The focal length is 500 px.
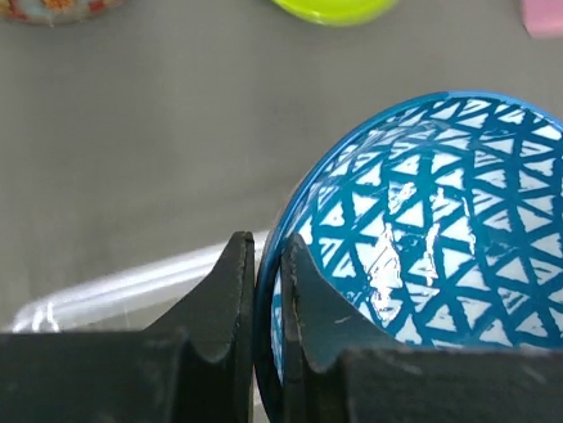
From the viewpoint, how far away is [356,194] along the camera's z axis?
162 mm

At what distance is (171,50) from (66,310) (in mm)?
177

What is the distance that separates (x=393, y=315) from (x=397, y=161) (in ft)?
0.167

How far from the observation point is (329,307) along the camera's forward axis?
0.091 meters

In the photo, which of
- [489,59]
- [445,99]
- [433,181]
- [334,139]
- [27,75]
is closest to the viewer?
[445,99]

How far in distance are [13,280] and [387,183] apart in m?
0.242

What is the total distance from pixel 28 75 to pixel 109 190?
0.274 ft

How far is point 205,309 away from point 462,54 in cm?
37.6

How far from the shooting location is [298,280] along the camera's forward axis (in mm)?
104

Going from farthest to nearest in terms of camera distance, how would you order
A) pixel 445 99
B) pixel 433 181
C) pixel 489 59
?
pixel 489 59, pixel 433 181, pixel 445 99

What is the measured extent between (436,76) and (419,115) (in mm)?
277

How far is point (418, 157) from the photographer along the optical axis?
0.162 metres

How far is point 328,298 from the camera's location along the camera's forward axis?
0.312 feet

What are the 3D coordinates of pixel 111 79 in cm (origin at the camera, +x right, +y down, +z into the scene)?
(-10.6, -8.3, 30.5)

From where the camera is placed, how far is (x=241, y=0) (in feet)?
1.080

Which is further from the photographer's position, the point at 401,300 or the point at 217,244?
the point at 217,244

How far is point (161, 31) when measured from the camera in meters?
0.313

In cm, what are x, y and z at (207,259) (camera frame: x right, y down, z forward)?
(-5.0, 3.2, 34.0)

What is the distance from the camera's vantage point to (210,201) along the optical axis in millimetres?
337

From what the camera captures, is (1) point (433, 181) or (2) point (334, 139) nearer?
(1) point (433, 181)

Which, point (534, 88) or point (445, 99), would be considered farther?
point (534, 88)

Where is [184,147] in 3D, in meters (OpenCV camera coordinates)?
(-0.064, -0.042, 0.327)

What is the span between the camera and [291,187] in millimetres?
357
